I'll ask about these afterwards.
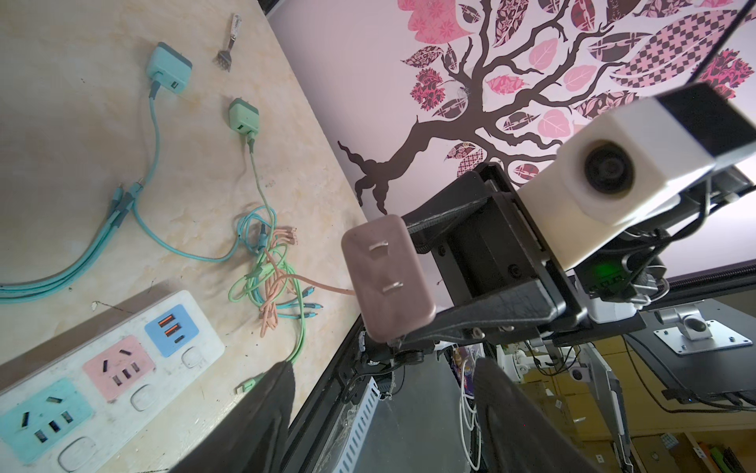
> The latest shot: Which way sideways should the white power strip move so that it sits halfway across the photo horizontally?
Right
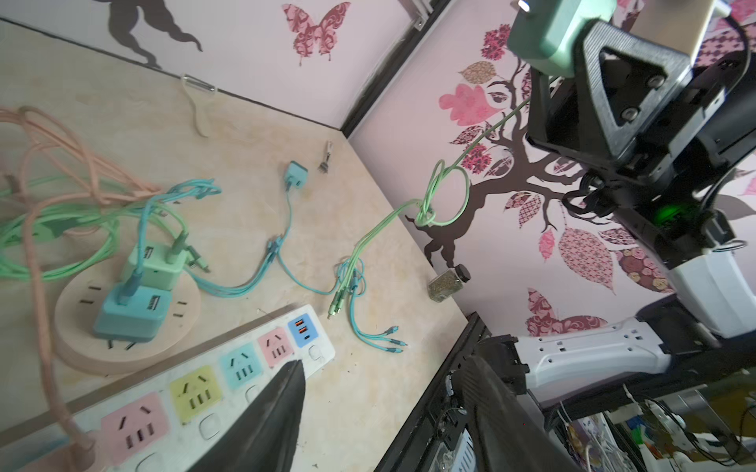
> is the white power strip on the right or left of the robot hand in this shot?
Left
